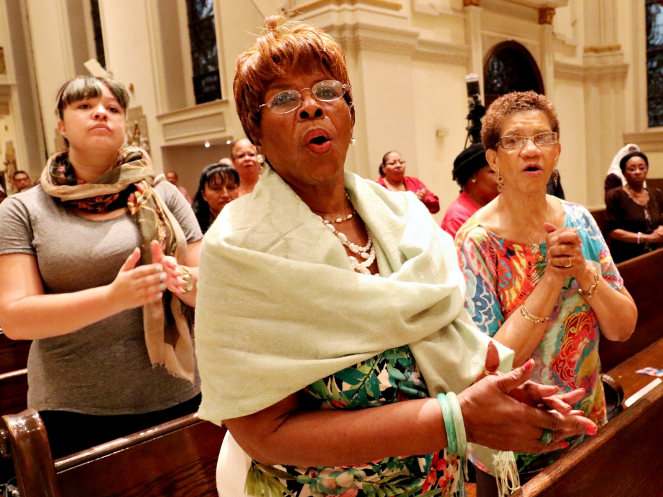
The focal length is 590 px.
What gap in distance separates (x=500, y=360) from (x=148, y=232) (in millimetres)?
1100

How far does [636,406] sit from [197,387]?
1249mm

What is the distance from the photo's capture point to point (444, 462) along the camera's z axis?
1072 millimetres

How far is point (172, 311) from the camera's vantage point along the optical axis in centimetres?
186

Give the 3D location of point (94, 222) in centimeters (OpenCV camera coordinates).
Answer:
(-69, -7, 172)

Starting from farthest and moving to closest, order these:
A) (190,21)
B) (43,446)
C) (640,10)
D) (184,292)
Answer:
(640,10)
(190,21)
(184,292)
(43,446)

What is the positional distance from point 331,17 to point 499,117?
4294 mm

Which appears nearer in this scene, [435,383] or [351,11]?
[435,383]

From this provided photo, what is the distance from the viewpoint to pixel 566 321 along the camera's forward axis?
61.3 inches

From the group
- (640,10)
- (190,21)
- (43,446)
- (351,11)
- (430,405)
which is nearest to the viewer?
(430,405)

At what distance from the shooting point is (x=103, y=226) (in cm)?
172

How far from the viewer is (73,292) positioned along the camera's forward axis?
159 cm

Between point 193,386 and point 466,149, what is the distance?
150cm

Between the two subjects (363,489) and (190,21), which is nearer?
(363,489)

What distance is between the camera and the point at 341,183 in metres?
1.16

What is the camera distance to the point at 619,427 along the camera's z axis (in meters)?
1.30

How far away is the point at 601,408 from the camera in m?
1.68

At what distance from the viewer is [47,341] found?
5.47 feet

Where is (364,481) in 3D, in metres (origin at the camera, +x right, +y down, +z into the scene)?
(0.06, 0.40, 1.02)

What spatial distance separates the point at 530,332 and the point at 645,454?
412 mm

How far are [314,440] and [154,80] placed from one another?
7.92 meters

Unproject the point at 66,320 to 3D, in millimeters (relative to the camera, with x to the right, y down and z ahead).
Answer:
(-692, 190, 1549)

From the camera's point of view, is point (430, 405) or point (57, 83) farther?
point (57, 83)
